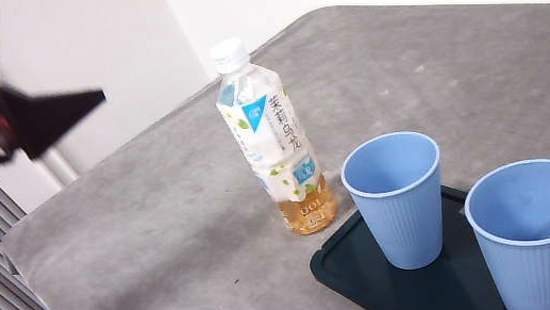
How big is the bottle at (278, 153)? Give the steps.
Real span: about 20.3 cm
Endpoints: (222, 41), (316, 230)
Apparent span = sqrt((316 - 222)^2 + (230 - 41)^2) = 211 px
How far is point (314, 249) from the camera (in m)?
0.50
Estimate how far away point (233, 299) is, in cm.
48.4
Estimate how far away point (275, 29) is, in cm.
106.4
